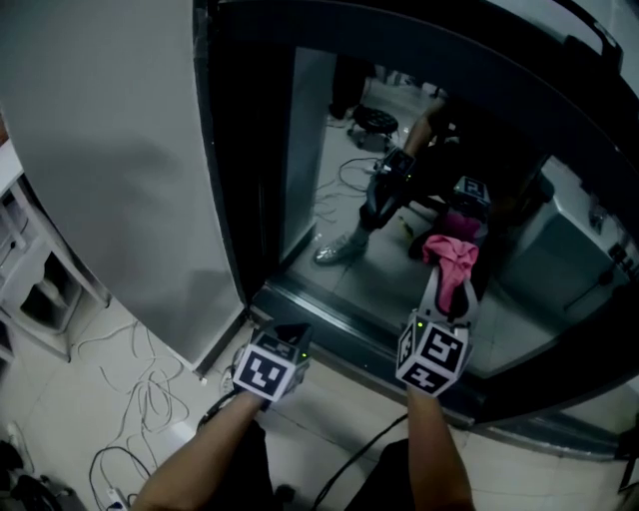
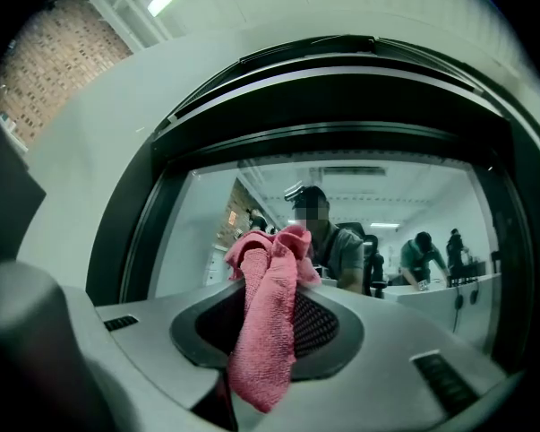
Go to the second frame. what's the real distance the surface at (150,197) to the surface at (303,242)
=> 43.1 centimetres
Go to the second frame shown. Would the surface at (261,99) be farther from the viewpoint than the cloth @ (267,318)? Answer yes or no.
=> Yes
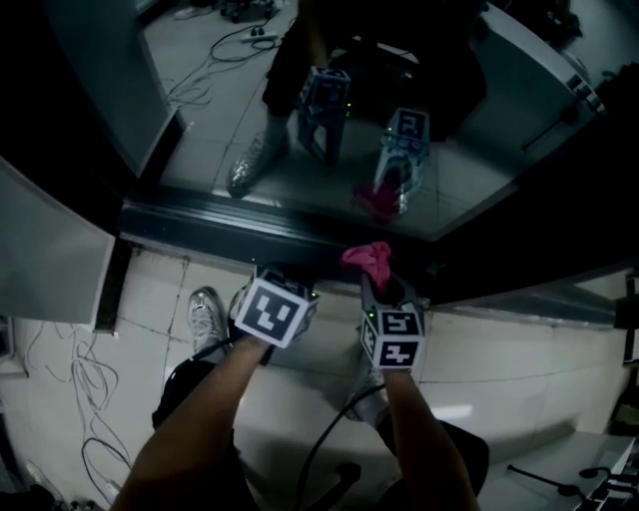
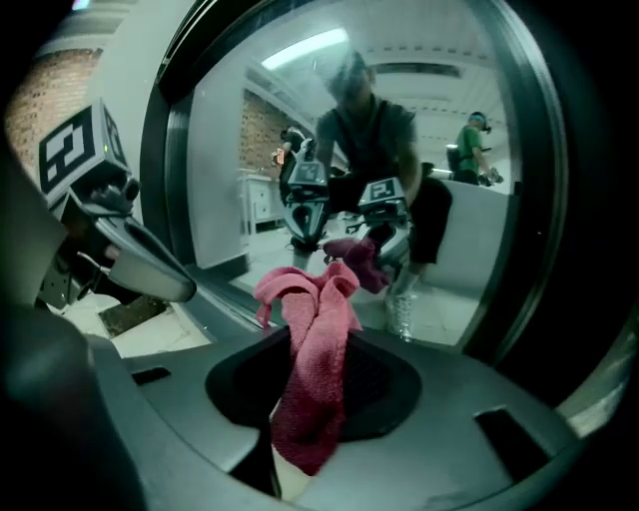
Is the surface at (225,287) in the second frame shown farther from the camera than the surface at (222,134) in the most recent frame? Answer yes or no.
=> No
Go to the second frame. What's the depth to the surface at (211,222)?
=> 59.8 centimetres
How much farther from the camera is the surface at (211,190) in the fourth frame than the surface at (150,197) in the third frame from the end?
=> 24.3 centimetres
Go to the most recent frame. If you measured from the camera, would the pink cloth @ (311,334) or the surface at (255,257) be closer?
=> The pink cloth @ (311,334)
